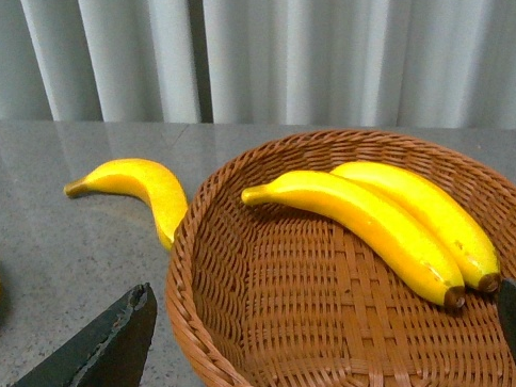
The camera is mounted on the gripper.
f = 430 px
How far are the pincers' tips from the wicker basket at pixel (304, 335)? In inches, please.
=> 7.4
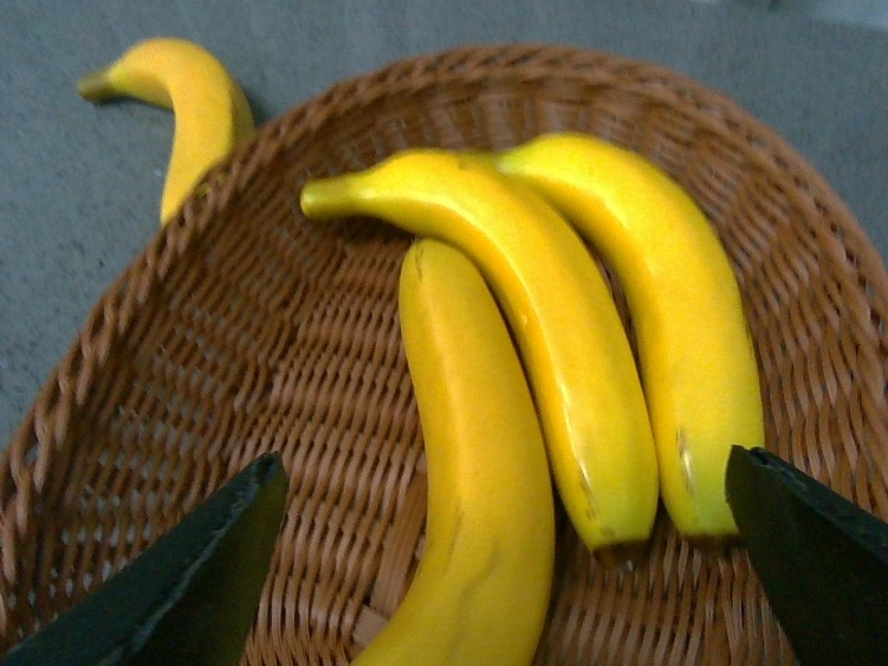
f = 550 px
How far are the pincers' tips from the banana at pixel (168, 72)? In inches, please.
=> 12.2
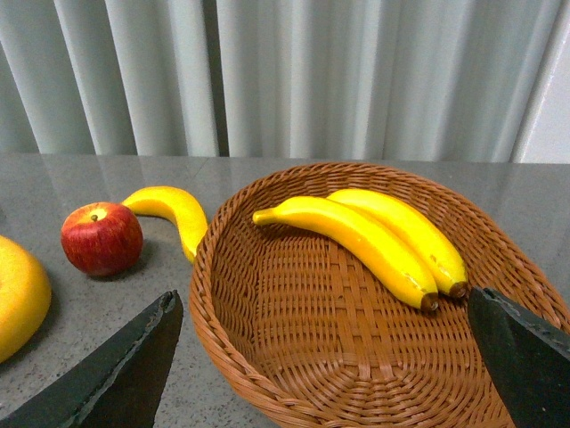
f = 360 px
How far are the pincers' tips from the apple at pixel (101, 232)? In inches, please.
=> 11.2
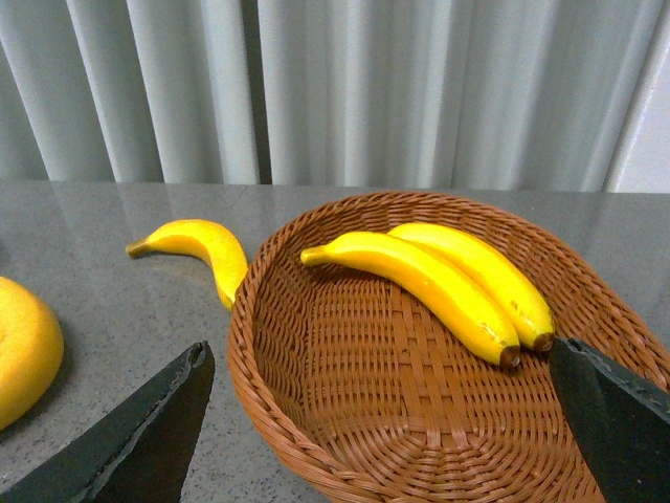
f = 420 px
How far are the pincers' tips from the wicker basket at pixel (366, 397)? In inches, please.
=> 7.4
